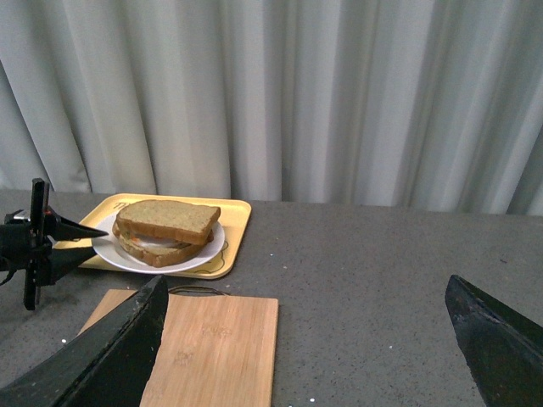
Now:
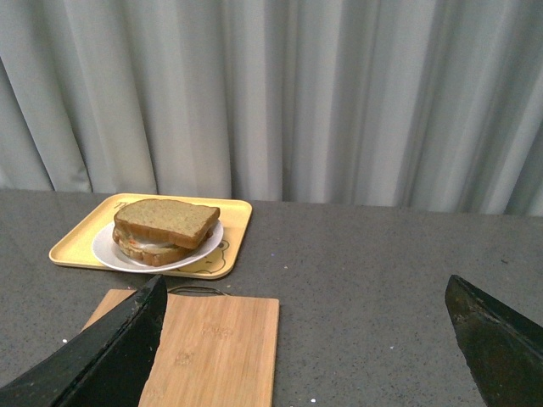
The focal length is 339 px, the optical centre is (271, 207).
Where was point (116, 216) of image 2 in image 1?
[119, 216]
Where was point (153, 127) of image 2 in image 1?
[153, 127]
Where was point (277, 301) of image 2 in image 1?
[276, 301]
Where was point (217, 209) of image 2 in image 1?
[218, 208]
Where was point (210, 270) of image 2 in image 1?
[210, 270]
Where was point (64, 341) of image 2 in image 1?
[64, 341]
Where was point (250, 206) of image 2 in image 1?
[249, 206]
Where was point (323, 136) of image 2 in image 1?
[322, 136]
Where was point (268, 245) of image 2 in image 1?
[267, 245]
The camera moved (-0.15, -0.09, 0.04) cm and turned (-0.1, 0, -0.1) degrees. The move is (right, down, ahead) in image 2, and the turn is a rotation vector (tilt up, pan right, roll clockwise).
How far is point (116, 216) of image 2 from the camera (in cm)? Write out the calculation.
Match in image 1: (119, 216)
Lens distortion: small
With the camera's turn undone = (119, 216) rotated by (0.1, 0, 0.1) degrees = (119, 215)
Shift in x = 119 - 116 = 3 px, too small to triangulate
Depth: about 51.6 cm
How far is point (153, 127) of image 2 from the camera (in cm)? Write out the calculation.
Match in image 1: (153, 127)
Lens distortion: small
With the camera's turn undone = (153, 127) rotated by (0.1, 0, 0.1) degrees = (153, 126)
Shift in y = 126 - 127 = -1 px, too small to triangulate
Depth: about 66.9 cm
